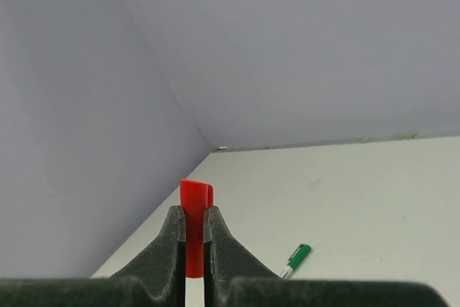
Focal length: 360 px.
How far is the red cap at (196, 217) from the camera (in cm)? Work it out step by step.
True span ≈ 3.7 cm
Opposite edges: (196, 181), (196, 278)
Span in the image = 278 − 181 = 97 px
Depth = focal length × true span ÷ span in the image = 360 × 3.7 ÷ 97 = 13.7 cm
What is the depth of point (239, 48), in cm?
69.9
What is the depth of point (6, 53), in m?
0.674
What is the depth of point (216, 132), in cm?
91.7
